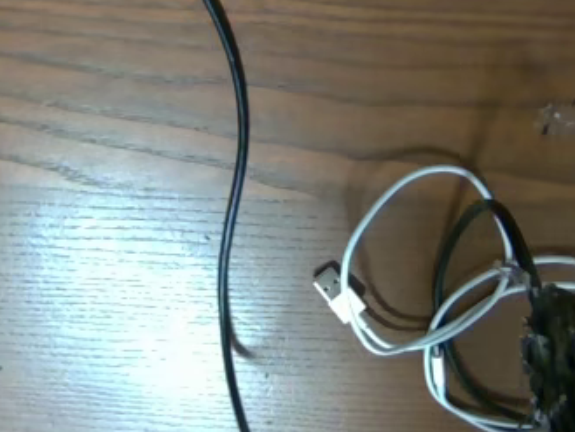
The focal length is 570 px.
Tell me the along-axis distance from the gripper's tips to the plug seen at (x=338, y=292). (Unit: m)
=> 0.151
Please say if the plug seen at (x=338, y=292) is on the left or right of the tool.
=> right
